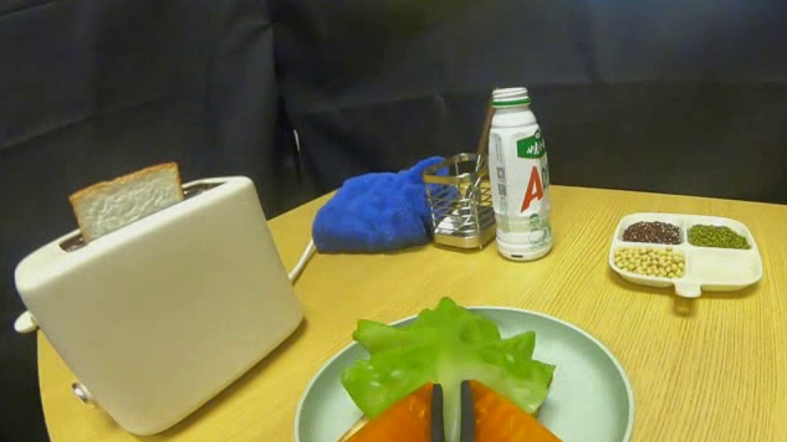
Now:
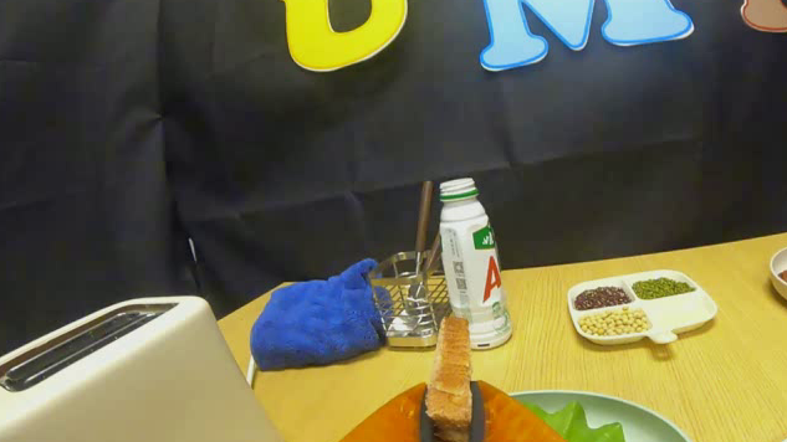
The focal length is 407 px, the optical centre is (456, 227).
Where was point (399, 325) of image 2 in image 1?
[447, 224]
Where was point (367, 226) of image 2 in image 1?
[449, 126]
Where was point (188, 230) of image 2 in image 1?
[292, 122]
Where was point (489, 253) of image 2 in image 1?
[532, 163]
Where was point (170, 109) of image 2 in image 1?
[279, 16]
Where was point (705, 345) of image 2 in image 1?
[732, 312]
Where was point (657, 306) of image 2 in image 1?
[702, 255]
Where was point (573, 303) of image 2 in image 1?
[621, 232]
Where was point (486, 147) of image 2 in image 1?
[569, 62]
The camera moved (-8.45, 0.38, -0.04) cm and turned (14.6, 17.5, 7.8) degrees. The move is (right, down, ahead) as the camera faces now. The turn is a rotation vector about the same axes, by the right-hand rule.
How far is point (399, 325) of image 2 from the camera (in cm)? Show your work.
Same point in image 1: (447, 224)
Lens distortion: too large to triangulate
Depth by eye: about 45.3 cm
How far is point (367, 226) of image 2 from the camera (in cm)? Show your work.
Same point in image 1: (449, 126)
Lens distortion: too large to triangulate
Depth by eye: about 73.8 cm
